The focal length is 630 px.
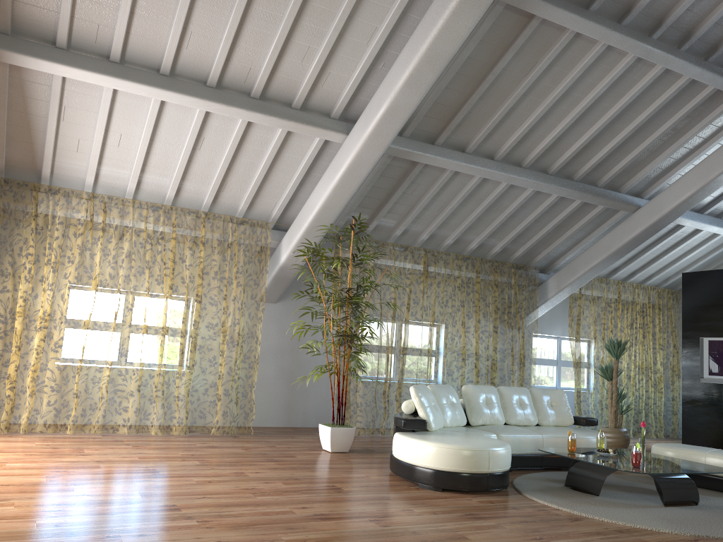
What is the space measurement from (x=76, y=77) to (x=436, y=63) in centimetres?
309

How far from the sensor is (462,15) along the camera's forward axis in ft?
16.4

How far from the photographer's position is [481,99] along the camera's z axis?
6.63m

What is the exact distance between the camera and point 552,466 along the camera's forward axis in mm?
6336

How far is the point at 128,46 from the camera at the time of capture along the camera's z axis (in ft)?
18.0

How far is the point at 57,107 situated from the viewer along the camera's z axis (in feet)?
19.2

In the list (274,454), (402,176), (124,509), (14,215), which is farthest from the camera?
(14,215)

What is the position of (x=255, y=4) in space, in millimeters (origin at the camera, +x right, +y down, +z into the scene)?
(-899, -2255, 5298)

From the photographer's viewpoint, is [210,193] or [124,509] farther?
[210,193]

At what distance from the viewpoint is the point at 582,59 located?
20.8 feet

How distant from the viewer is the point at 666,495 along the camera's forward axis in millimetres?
4845

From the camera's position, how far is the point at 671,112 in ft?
23.7

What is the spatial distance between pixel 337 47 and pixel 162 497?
408 centimetres

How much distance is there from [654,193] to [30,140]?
7.71 metres

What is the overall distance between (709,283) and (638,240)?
1.52 m

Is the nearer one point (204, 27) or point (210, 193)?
point (204, 27)

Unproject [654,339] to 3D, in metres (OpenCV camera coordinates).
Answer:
(8.13, 1.89, 17.36)

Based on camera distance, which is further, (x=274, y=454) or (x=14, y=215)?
(x=14, y=215)

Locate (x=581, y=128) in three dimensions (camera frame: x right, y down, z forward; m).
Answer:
(2.54, -1.65, 7.24)

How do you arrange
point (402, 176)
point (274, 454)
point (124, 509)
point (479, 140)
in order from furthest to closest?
point (402, 176), point (479, 140), point (274, 454), point (124, 509)

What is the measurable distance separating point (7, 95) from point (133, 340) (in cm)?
823

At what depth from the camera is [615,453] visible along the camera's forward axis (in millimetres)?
5410

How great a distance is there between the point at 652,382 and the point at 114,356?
17.6 m
